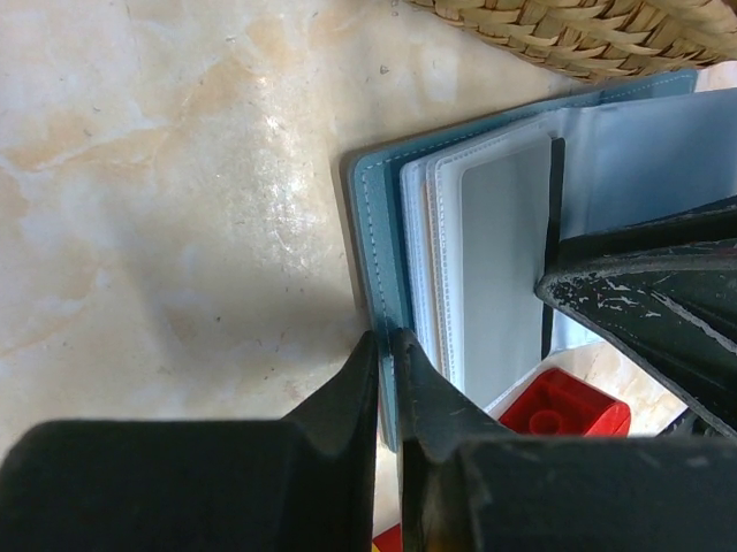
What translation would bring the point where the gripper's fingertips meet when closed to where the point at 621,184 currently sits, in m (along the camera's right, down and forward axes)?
(0.079, -0.050, 0.016)

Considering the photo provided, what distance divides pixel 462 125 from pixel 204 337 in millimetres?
93

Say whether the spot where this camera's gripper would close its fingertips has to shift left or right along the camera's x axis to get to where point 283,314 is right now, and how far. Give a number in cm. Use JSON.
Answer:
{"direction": "left", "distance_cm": 2.9}

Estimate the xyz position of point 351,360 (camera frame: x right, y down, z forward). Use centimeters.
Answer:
(-0.4, 2.0, 11.6)

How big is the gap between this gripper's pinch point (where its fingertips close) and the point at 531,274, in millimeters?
57

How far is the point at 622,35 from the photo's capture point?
0.107 meters

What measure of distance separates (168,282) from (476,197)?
8.4 cm

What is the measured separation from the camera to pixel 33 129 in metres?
0.093

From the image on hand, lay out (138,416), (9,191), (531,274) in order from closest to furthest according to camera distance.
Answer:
(9,191) < (138,416) < (531,274)

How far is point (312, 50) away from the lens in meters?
0.116

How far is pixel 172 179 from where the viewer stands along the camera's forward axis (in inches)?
4.26

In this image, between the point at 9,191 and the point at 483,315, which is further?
the point at 483,315

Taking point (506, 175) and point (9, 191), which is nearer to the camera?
point (9, 191)

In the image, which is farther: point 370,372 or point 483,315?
point 483,315

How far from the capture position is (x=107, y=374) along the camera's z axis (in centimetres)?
11.3

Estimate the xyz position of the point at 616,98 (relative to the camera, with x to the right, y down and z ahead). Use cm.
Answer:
(9.0, -6.4, 17.5)

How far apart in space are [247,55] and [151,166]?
31mm

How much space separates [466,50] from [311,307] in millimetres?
85

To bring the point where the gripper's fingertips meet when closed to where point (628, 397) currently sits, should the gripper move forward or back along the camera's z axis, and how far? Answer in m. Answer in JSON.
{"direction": "forward", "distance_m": 0.126}

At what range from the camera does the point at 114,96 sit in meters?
0.098

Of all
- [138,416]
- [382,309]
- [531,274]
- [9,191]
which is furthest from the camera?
[531,274]

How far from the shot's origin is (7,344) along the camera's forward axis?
101mm

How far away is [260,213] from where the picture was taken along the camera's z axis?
0.121m

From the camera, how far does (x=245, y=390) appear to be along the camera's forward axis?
134mm

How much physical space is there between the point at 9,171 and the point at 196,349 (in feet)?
0.174

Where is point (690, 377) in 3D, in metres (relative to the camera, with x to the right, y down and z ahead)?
(0.101, 0.032, 0.150)

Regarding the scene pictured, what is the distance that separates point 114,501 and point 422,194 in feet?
0.359
